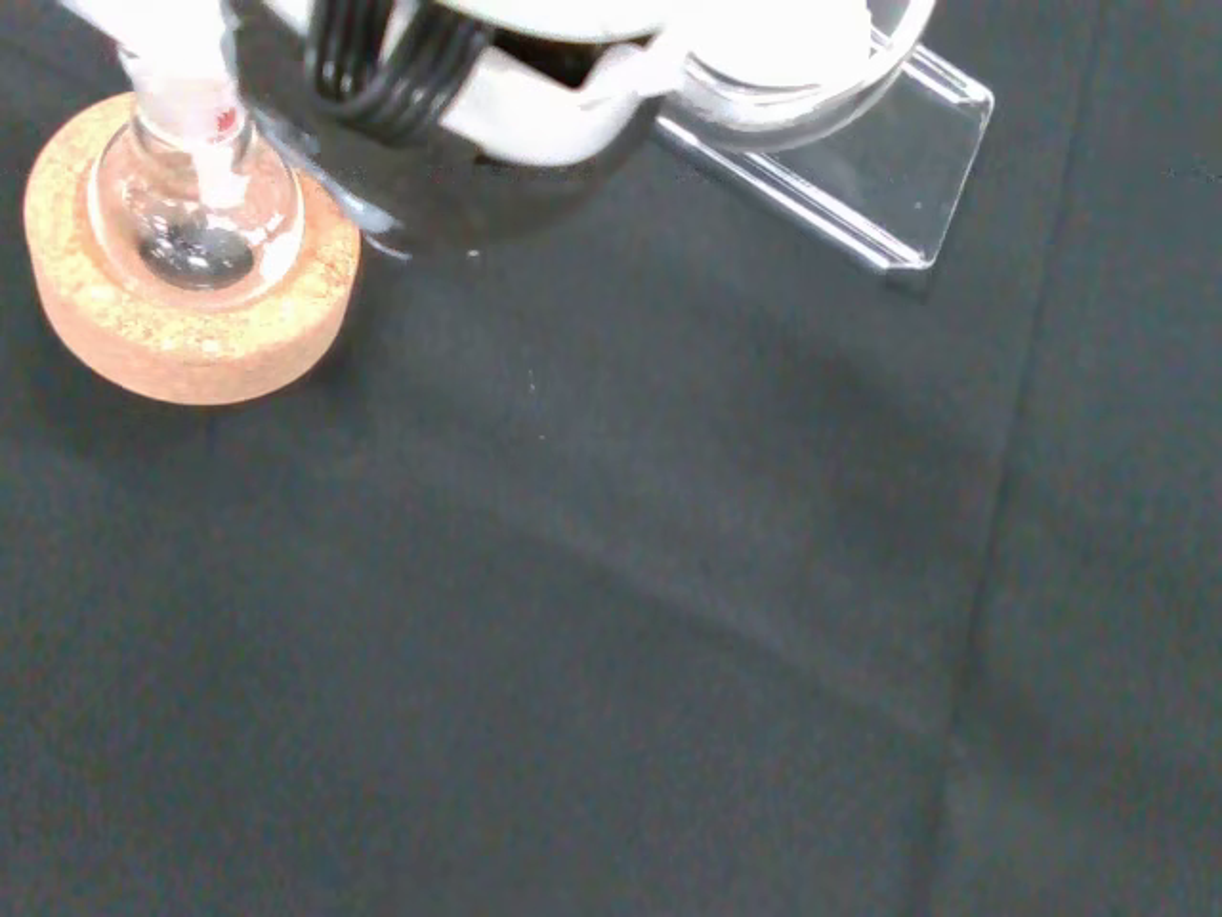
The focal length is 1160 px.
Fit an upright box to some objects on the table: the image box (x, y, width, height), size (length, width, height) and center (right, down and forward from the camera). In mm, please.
round cork ring stand: [25, 94, 336, 311], [77, 61, 31], [-107, -46, 298] mm

